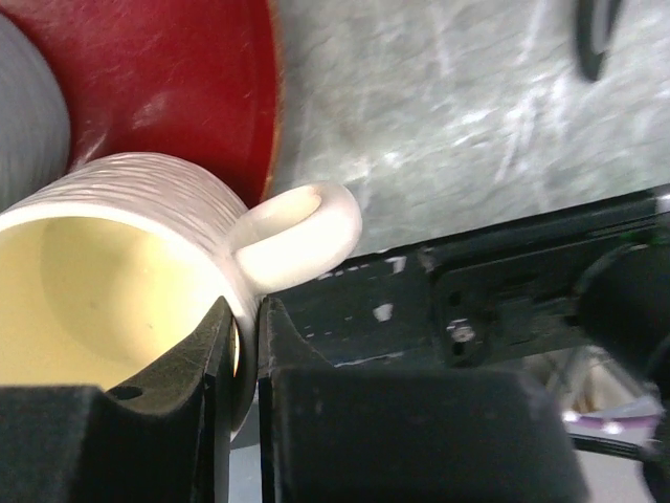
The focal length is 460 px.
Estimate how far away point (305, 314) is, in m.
0.256
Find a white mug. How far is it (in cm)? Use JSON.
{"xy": [80, 283], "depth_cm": 18.2}
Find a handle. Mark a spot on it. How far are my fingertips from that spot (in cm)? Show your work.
Where the fingertips would meet: pixel (251, 306), depth ≈ 14.9 cm
Handle: pixel (295, 233), depth ≈ 13.4 cm
Forward = object depth - fingertip depth = 13.4 - 14.9 = -1.5 cm
Right of the fingertips ≈ 1.4 cm
Down from the fingertips ≈ -2.3 cm
Total distance = sqrt(forward^2 + right^2 + down^2) = sqrt((-1.5)^2 + 1.4^2 + (-2.3)^2) = 3.1 cm
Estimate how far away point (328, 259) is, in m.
0.134
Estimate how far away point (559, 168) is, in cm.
22.1
